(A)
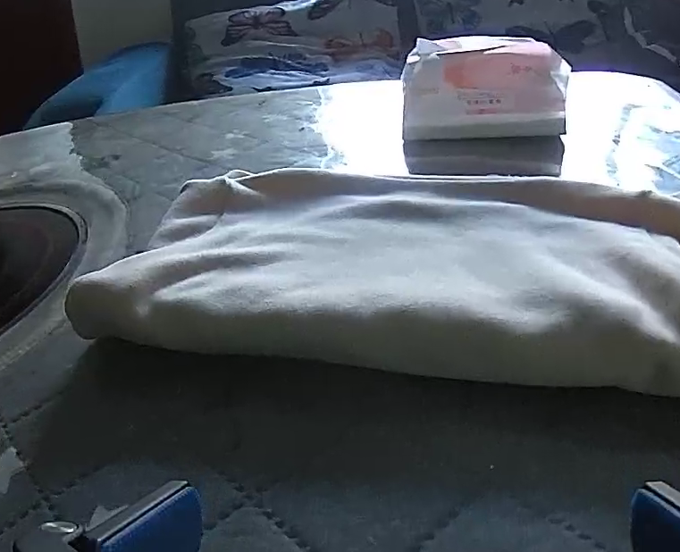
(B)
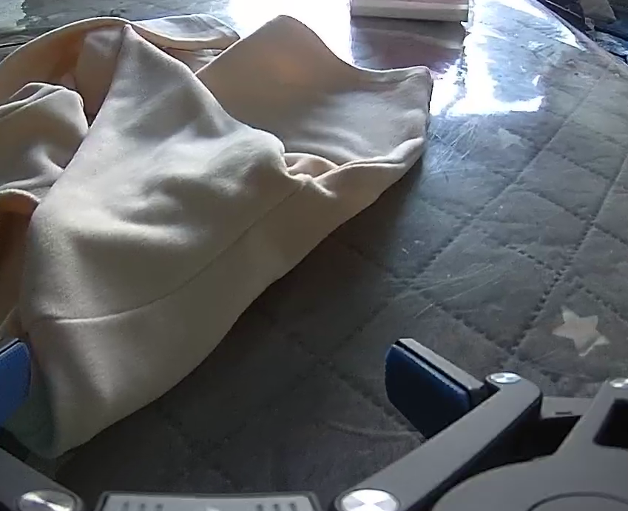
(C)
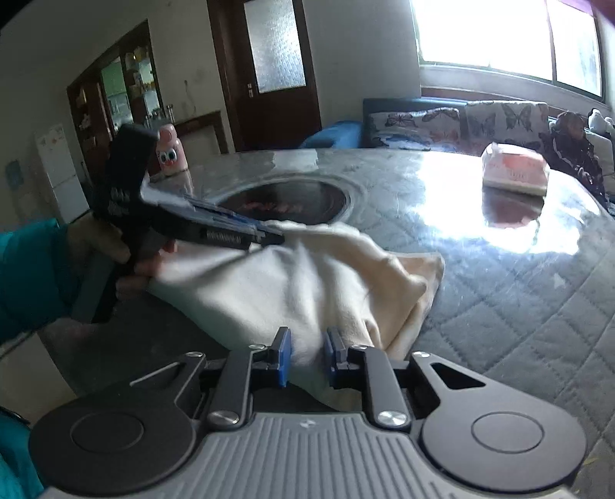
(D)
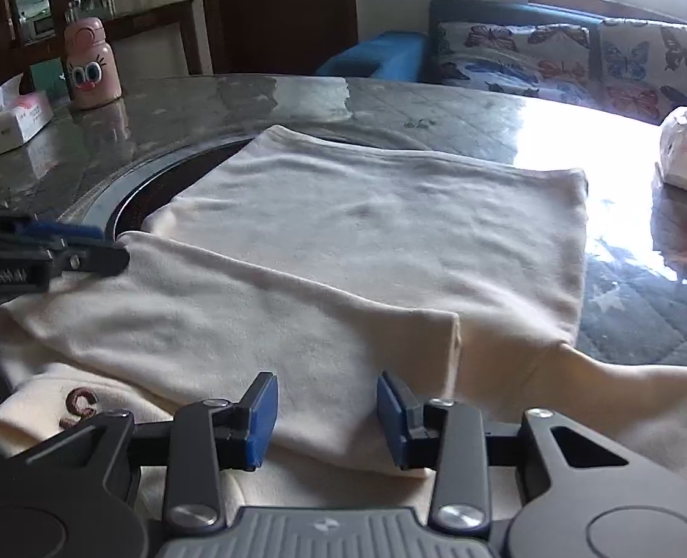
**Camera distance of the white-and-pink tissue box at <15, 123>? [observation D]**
19.6 inches.

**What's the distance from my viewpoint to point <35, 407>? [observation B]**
5.9 inches.

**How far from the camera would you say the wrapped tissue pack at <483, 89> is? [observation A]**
18.0 inches.

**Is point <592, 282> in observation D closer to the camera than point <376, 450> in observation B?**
No.

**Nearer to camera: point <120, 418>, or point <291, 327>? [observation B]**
Point <120, 418>.

